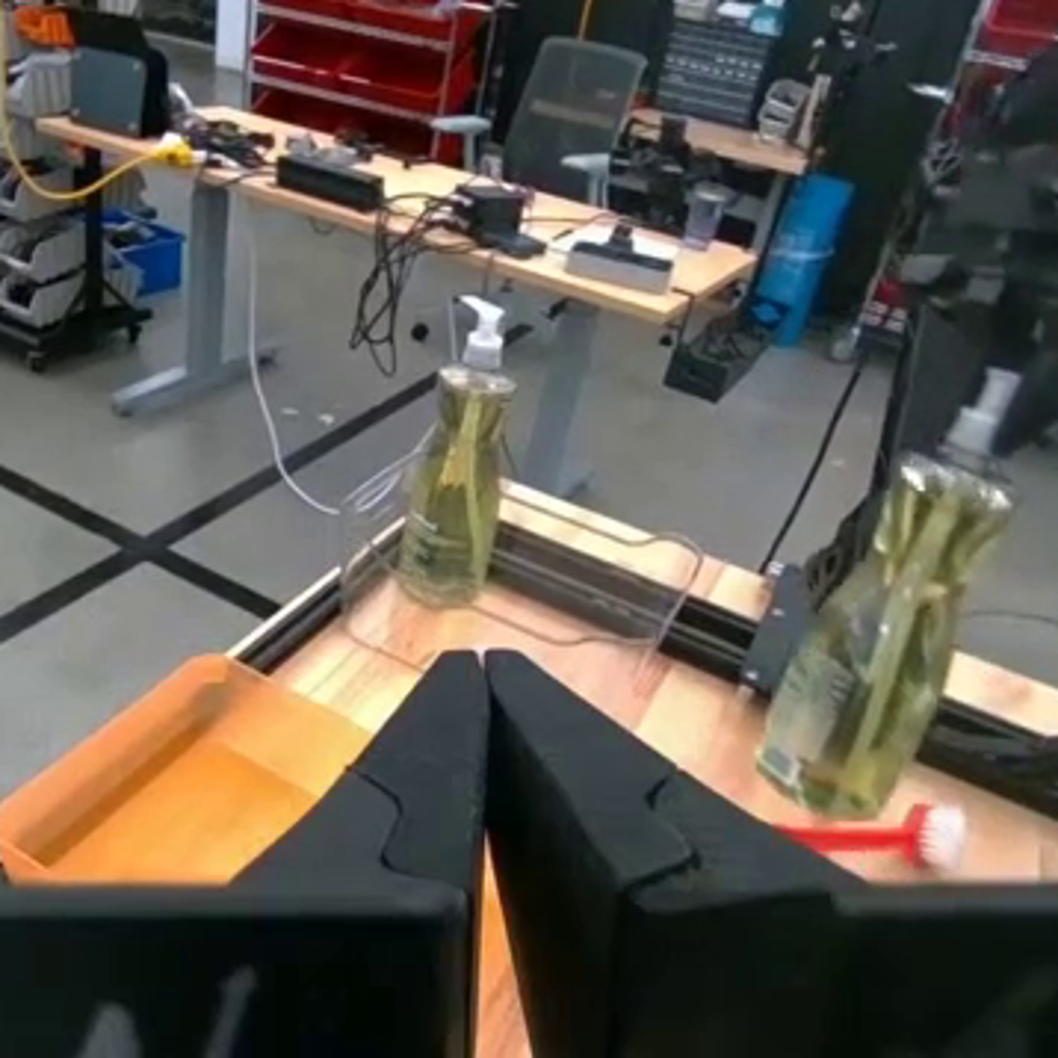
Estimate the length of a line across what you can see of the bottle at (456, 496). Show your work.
Actual size ~ 23.4 cm
Edge pixels: (437, 603), (491, 306)
Apparent size = sqrt((491 - 437)**2 + (603 - 306)**2) = 302 px
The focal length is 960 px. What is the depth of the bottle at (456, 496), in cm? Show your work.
Distance = focal length * actual size / apparent size = 960 * 23.4 / 302 = 74.4 cm
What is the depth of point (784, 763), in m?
0.655
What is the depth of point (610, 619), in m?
0.818
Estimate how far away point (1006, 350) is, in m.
0.484
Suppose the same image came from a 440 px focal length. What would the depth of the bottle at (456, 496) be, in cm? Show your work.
Distance = focal length * actual size / apparent size = 440 * 23.4 / 302 = 34.1 cm
